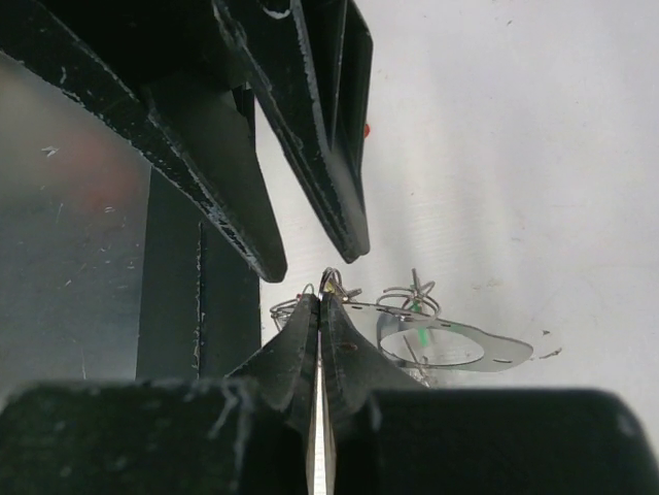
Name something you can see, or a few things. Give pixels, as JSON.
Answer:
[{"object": "grey keyring", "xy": [505, 353]}]

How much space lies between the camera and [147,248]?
46.0 centimetres

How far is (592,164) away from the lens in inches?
14.74

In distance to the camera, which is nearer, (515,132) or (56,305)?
(515,132)

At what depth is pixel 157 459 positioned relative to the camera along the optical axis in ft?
0.10

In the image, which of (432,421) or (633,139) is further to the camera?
(633,139)

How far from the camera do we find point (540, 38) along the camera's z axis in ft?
1.41

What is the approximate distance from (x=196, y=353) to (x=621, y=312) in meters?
0.35

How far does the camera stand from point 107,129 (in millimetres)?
535

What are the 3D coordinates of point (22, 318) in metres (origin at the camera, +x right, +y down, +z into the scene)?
(-0.333, 0.076, 0.472)

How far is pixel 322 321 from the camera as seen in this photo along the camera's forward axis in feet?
0.39

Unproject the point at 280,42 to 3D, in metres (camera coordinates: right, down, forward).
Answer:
(-0.012, -0.051, 0.111)

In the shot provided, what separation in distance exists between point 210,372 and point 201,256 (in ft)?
0.38

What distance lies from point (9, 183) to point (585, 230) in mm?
639

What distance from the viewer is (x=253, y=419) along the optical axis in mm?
36

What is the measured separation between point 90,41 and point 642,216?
39.1cm

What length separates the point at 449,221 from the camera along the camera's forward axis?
388 mm

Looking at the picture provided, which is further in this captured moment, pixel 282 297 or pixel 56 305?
pixel 56 305
